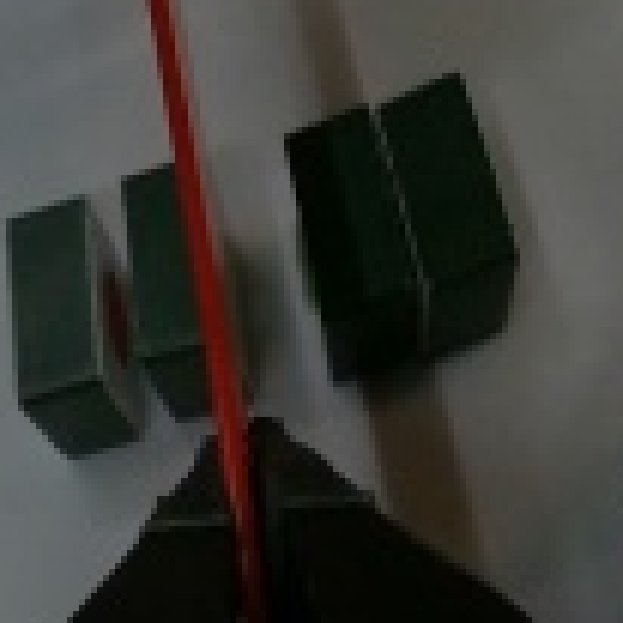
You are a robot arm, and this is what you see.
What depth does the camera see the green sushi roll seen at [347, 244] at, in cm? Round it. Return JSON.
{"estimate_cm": 20}
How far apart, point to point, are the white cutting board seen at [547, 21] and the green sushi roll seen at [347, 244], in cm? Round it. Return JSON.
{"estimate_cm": 8}
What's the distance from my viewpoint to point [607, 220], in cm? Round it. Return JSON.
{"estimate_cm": 24}
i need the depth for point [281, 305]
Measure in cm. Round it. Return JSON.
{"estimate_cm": 24}
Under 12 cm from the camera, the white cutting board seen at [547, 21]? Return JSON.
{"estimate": false}
